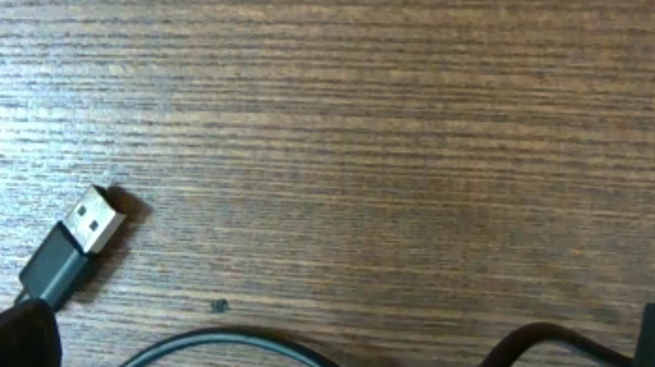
After a 3 centimetres push forward along its pointing axis, is the end effector still shy of the plug? Answer in JSON. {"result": true}
how much to nudge the hand left or right for the plug
I need it in centimetres. Answer in JSON. Count right as positive. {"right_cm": -7.2}
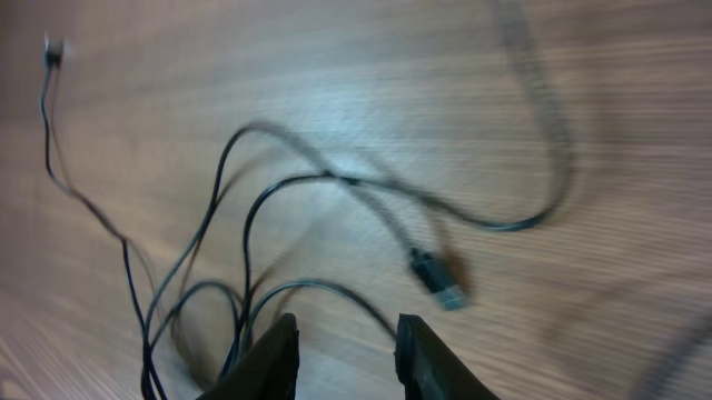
After a 4 centimetres push forward along its pointing axis, is the end effector still shy of the plug at <428, 268>? Answer in JSON. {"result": true}
how much to nudge the hand left or right for the plug at <428, 268>
I need it in centimetres. Answer in JSON. Count right as positive. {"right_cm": 3.6}
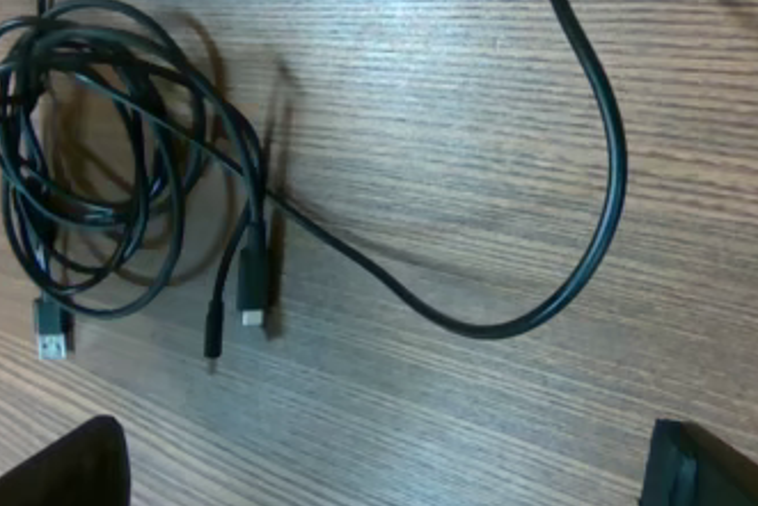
After a 50 centimetres push forward along its pointing axis, is the end effector still shy of the plug at <51, 314>? Answer in JSON. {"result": false}
how much to nudge the hand left or right for the plug at <51, 314>
I need it in centimetres. Answer in JSON. Positive means right. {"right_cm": -16.3}
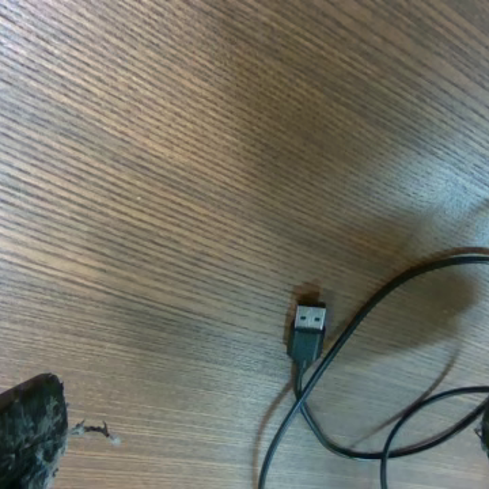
After a 4 centimetres push forward along its pointing axis, is the end effector still shy of the plug? Answer in JSON. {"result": true}
how much to nudge the hand left or right for the plug
I need it in centimetres. Answer in JSON. Positive means right. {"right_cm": 1.3}
